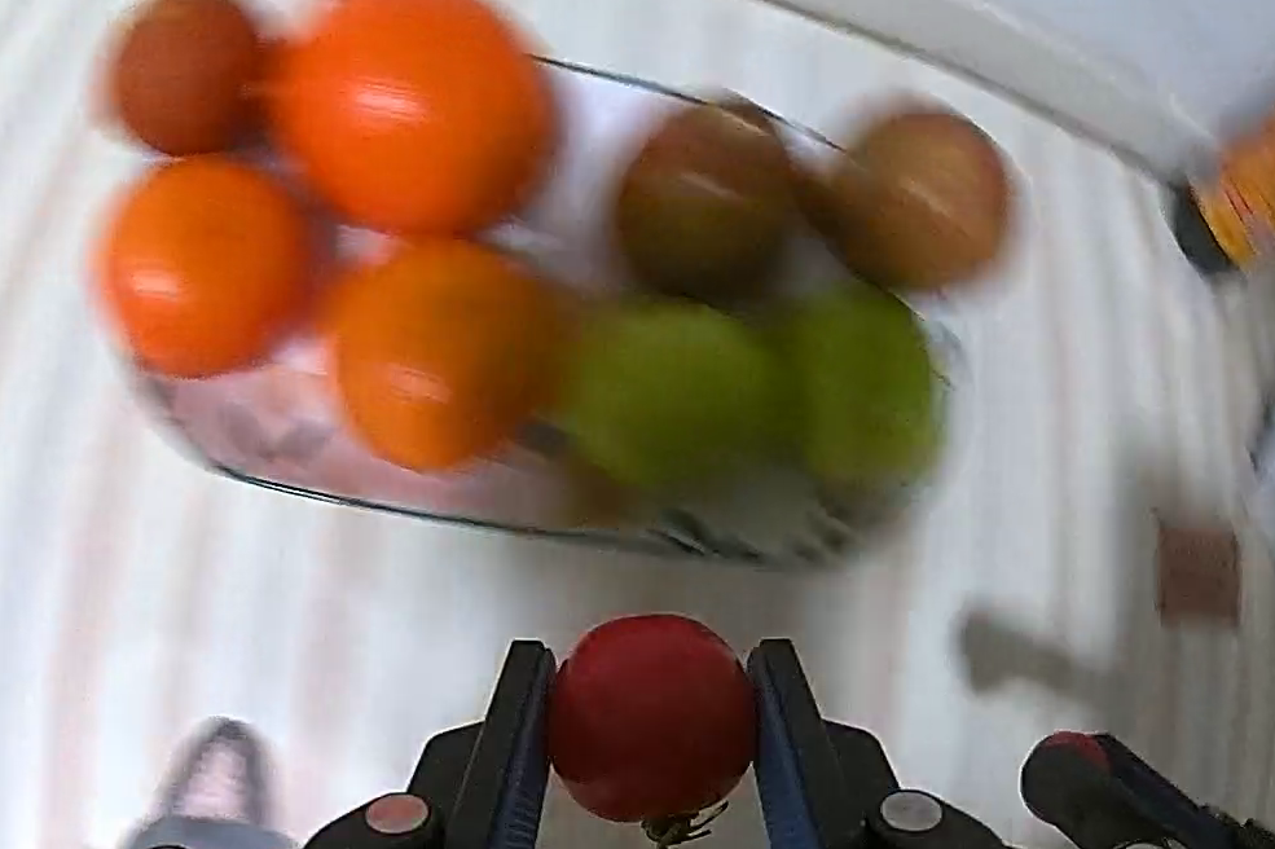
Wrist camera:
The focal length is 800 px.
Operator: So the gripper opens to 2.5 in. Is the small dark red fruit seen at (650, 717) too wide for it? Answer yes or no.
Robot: no
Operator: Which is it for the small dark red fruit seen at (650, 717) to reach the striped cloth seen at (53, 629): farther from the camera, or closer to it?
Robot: farther
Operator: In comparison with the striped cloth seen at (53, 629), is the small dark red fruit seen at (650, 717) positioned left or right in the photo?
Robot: right
